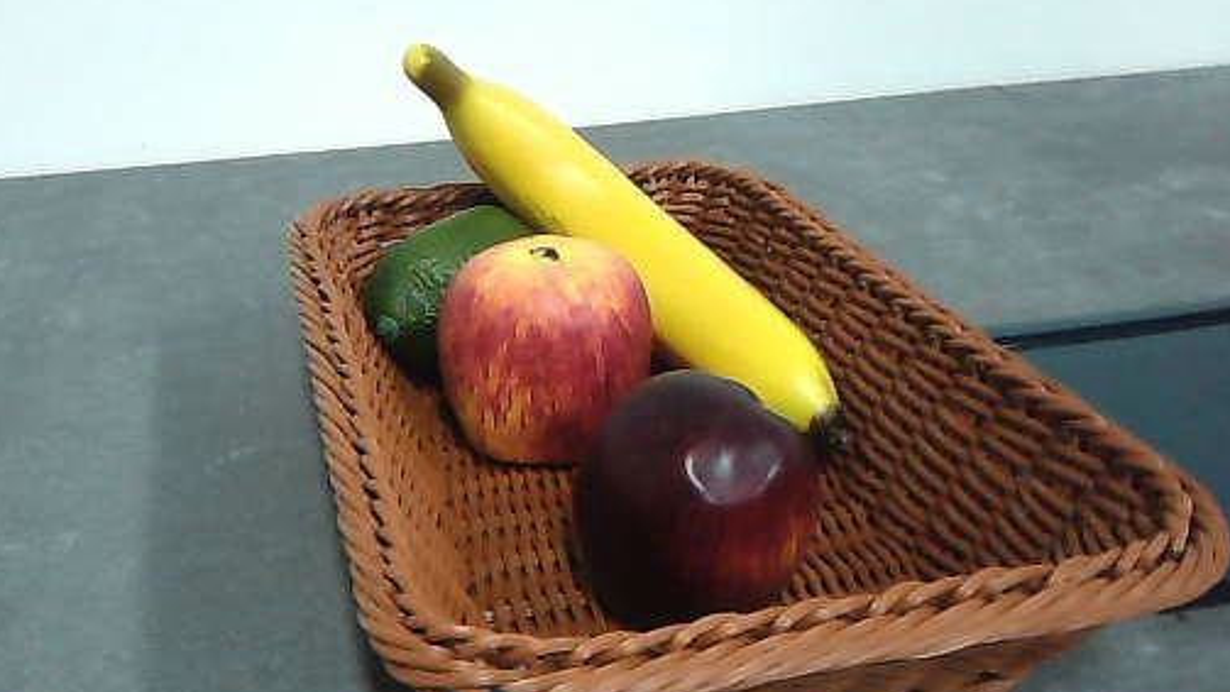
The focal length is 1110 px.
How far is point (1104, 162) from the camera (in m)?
0.647
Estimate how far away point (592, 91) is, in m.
0.727
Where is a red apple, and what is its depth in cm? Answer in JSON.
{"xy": [544, 348], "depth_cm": 33.1}
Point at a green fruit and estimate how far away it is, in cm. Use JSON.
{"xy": [431, 272], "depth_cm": 39.1}
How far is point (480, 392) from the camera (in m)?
0.345
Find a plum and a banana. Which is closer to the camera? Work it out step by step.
Plum: at (695, 495), depth ≈ 26.6 cm
Banana: at (651, 245), depth ≈ 39.2 cm
Compare the depths: 26.6 < 39.2
Closer: plum
